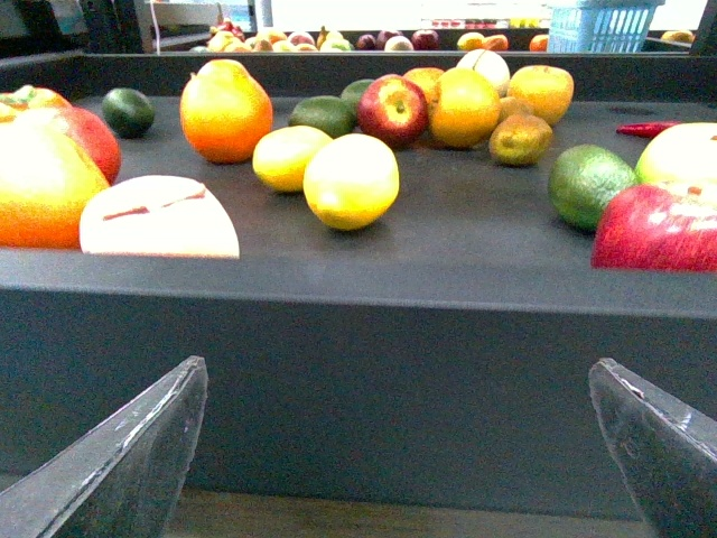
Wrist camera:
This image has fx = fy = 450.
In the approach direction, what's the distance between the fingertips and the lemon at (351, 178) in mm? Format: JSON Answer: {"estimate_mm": 237}
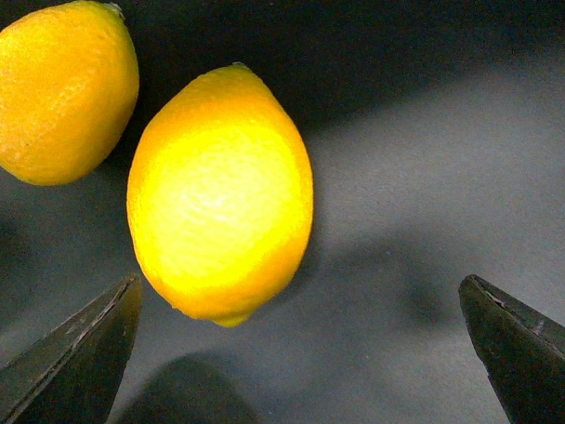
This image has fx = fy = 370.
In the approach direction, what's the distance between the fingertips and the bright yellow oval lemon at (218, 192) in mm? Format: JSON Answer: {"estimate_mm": 16}
